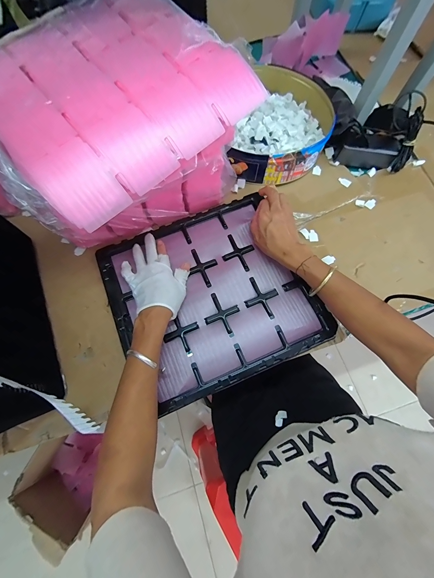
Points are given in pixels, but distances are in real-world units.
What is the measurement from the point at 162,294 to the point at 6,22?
2.616 feet

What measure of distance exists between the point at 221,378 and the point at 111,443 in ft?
0.603

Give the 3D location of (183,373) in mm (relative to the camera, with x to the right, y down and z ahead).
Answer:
(-58, 146, 427)

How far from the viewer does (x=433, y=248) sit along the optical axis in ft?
1.718

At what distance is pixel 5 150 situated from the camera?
1.041 feet

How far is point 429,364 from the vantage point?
304 millimetres

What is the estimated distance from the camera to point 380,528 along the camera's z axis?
18.0 cm

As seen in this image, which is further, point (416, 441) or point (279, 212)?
point (279, 212)

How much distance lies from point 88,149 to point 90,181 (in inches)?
1.62

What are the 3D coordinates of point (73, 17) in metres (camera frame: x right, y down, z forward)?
(-0.214, -0.404, 0.369)

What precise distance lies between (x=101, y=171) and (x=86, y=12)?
0.273 meters

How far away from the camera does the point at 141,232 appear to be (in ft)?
1.713

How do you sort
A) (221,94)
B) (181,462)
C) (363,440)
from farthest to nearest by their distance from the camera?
(181,462) → (221,94) → (363,440)

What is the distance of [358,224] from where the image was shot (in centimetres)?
53.8

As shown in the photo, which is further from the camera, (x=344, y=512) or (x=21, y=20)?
(x=21, y=20)

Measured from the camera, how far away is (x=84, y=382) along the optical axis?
423mm

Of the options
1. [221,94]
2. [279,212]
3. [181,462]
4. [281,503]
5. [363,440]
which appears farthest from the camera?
[181,462]

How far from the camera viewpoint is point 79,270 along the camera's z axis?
49.1 centimetres

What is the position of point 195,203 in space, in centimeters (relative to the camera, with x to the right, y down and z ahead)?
(-4.3, -17.7, 51.2)

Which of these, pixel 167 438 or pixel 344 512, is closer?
pixel 344 512

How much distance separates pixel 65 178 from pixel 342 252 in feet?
1.637

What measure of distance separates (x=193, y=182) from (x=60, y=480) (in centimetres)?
100.6

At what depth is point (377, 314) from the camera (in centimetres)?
37.0
